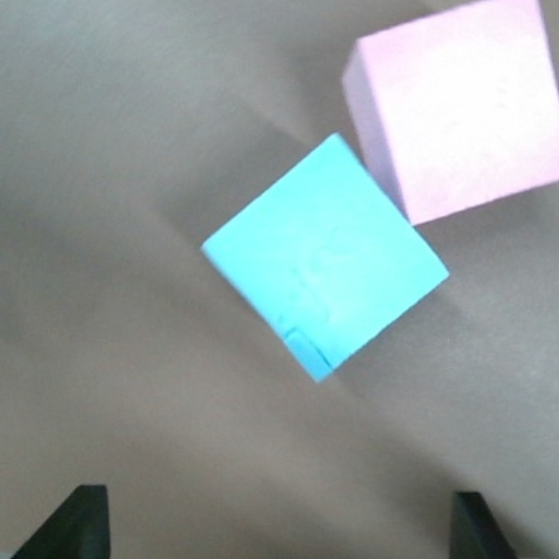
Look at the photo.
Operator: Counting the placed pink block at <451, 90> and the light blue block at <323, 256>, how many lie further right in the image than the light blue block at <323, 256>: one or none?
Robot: One.
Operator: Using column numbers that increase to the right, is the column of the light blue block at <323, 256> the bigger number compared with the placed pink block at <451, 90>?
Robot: No.
